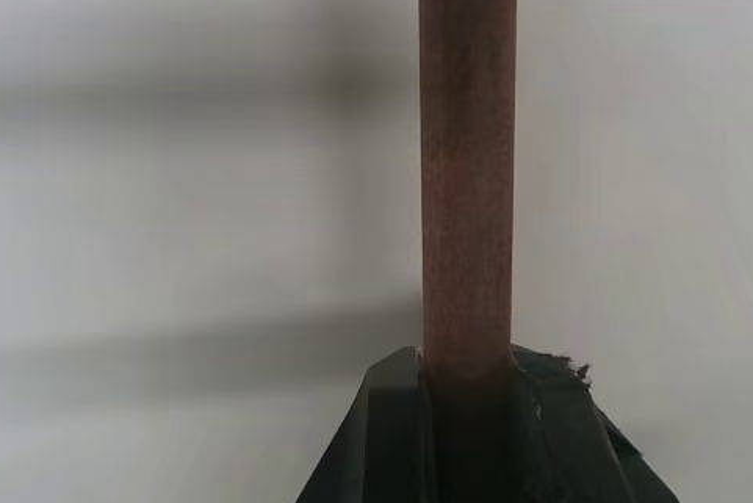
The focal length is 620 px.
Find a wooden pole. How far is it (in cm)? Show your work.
Position in the image: (467, 165)
Endpoints: (423, 307), (511, 307)
Span in the image = 511 - 423 = 88 px
Actual span ≈ 1.2 cm
Distance = focal length * actual span / span in the image = 620 * 1.2 / 88 = 8.5 cm
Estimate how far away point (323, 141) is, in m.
0.13
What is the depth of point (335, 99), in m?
0.13
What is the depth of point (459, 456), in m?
0.09
